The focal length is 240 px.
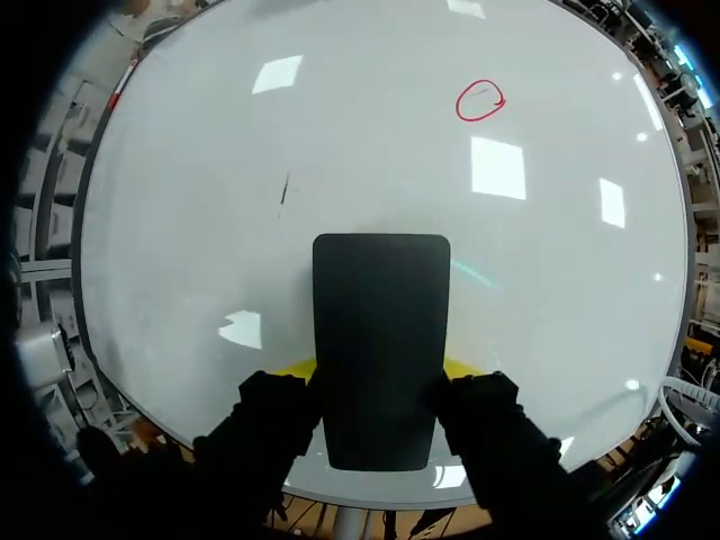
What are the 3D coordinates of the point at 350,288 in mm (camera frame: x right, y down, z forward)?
(-8, 6, 81)

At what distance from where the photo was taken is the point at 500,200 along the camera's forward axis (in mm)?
106

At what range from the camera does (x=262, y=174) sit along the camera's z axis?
0.377ft

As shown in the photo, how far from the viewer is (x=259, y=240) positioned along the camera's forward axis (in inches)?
4.61

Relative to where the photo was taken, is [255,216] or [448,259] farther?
[255,216]

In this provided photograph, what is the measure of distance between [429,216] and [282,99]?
0.378 ft

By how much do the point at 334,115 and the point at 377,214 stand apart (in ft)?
0.21

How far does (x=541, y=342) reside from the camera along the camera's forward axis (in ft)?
0.36

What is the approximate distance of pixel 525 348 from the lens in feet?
0.36

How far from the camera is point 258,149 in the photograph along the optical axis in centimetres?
11.4

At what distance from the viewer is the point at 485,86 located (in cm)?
10.1

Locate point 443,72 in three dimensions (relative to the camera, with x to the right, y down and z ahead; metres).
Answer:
(0.043, -0.121, 0.103)

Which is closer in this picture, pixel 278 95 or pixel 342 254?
pixel 342 254

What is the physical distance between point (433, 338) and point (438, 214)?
0.195ft

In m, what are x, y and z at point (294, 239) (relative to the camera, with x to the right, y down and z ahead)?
(-0.041, -0.016, 0.116)

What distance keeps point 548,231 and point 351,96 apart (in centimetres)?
13.5

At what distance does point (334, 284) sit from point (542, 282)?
11.0 cm

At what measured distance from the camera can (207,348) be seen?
0.12 meters

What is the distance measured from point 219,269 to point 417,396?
126 mm

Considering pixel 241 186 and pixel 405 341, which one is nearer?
pixel 405 341

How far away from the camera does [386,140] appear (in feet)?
0.36
